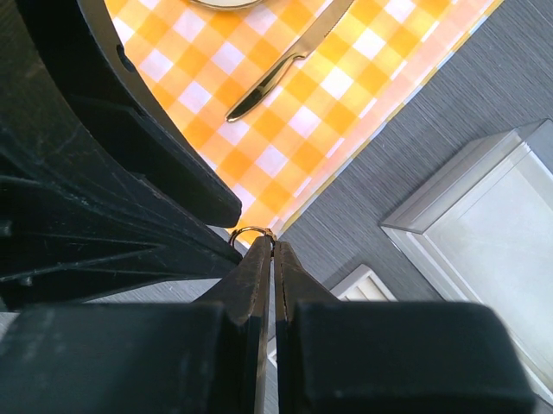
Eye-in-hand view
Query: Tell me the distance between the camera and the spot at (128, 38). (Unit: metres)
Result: 0.333
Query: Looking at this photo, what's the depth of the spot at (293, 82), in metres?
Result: 0.344
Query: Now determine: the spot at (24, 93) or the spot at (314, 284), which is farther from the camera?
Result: spot at (314, 284)
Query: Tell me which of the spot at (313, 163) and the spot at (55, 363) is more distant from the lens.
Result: spot at (313, 163)
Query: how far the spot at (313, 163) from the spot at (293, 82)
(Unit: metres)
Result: 0.085
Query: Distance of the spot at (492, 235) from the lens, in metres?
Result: 0.314
